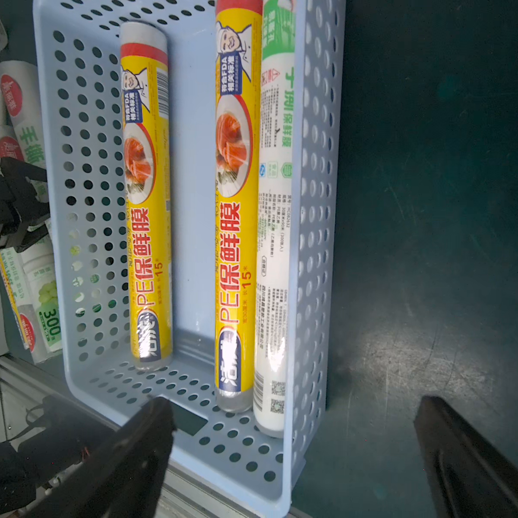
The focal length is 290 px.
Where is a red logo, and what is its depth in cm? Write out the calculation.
Pixel: (11, 90)
Edge pixels: (7, 75), (17, 114)
Span in pixels = sqrt((17 - 7)**2 + (114 - 75)**2) = 40 px
Physical span ~ 4.9 cm
Distance = focal length * physical span / span in pixels = 290 * 4.9 / 40 = 35.5 cm
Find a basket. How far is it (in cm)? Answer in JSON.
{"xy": [250, 465], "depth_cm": 20.5}
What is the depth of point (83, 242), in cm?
28.4
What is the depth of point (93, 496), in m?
0.061
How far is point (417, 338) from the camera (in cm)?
20.8
